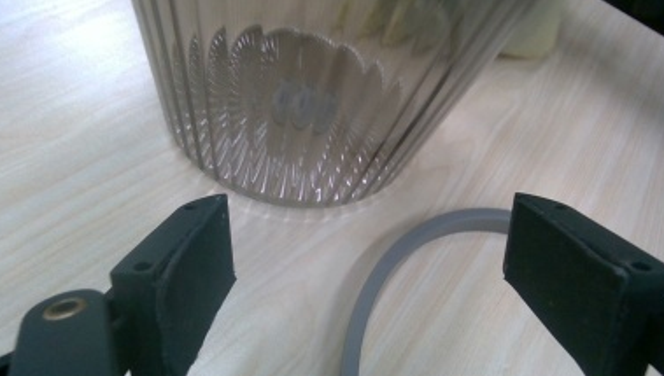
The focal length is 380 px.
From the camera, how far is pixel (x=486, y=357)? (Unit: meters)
The range from the camera to pixel (x=486, y=357) is 0.196 meters.
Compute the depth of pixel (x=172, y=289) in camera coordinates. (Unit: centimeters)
Seen from the camera, pixel (x=172, y=289) lies at a depth of 6.8 centimeters.
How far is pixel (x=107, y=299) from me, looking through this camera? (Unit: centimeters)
Seen from the camera, pixel (x=107, y=299) lies at a depth of 6.4 centimeters.
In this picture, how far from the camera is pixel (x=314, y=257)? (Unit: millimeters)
From the viewpoint of this photo, pixel (x=314, y=257) is 203 millimeters away.
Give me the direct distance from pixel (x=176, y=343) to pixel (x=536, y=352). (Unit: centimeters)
The distance of pixel (x=176, y=343) from pixel (x=536, y=352) is about 20.4 centimeters.
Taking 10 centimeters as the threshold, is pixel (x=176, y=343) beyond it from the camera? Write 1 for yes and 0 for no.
0
